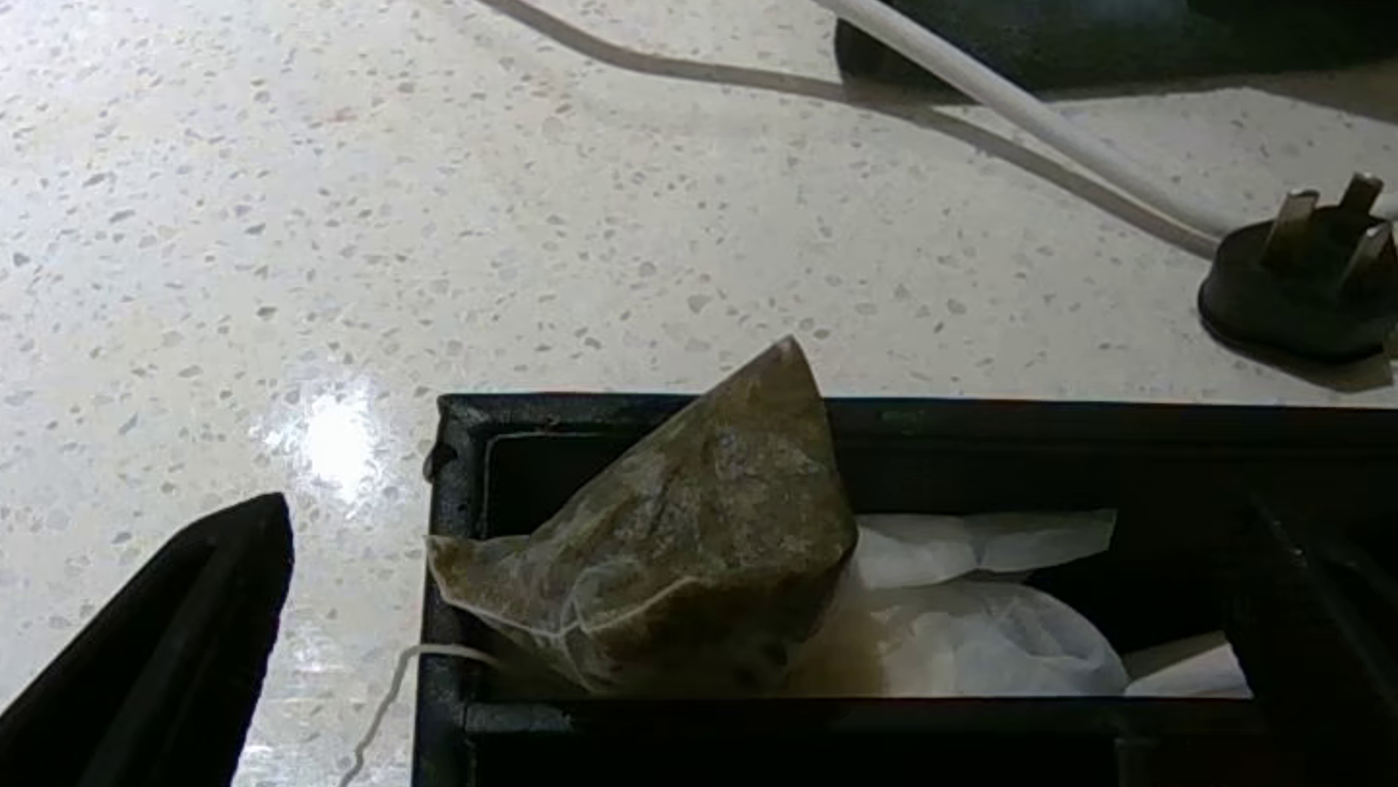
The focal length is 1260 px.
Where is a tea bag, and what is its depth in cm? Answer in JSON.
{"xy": [658, 594], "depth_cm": 12.8}
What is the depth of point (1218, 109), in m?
0.316
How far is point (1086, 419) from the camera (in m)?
0.156
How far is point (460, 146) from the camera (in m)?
0.298
